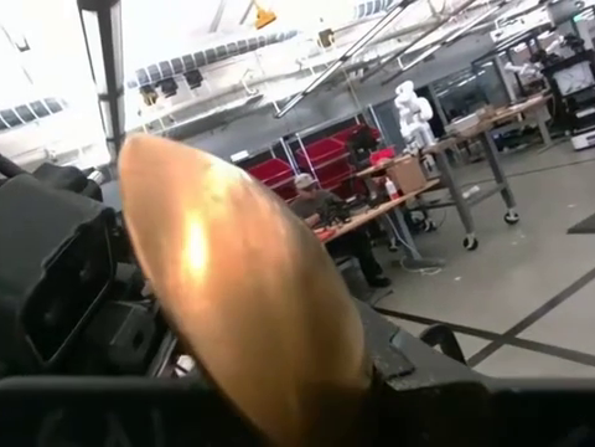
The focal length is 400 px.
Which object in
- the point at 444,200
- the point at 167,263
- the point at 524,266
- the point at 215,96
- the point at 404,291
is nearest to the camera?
the point at 167,263

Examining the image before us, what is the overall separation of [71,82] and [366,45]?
3.383 m

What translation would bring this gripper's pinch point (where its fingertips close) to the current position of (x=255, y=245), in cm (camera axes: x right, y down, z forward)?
(-0.7, -1.5, -4.4)

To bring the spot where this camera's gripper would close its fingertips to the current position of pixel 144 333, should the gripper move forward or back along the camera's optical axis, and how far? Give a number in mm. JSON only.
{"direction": "forward", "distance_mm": 43}

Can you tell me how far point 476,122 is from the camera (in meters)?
3.611

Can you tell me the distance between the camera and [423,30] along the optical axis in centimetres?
512.9

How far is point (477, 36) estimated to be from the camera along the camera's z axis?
5.160 metres

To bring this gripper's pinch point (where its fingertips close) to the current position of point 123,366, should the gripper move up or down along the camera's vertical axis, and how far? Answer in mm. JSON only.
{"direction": "down", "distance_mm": 35}

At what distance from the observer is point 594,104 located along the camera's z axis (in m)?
4.645

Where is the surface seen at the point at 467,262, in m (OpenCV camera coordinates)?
(1.308, 0.304, 3.207)

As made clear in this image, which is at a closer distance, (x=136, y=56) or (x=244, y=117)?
(x=136, y=56)

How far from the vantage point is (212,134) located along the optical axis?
4.760 metres

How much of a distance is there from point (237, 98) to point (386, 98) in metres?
1.868

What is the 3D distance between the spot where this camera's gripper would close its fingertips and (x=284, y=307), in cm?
4.9

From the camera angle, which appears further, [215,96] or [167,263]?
[215,96]

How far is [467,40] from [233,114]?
10.101ft

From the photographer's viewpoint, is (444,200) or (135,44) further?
(444,200)

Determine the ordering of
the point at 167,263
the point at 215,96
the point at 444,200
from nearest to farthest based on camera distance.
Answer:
the point at 167,263
the point at 444,200
the point at 215,96

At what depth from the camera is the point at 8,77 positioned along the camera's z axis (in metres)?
2.947

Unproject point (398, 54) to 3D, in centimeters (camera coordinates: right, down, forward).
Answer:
(126.5, -214.5, 518.2)

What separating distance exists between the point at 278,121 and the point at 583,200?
311.0 cm

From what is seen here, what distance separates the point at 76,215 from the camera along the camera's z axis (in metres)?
0.130

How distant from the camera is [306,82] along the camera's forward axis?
486.2 cm

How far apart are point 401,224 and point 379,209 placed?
1.615 feet

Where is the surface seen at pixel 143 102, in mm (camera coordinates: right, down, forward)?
(-1654, -1292, 4125)

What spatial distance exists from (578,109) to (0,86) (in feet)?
18.999

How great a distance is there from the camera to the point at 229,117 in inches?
187.01
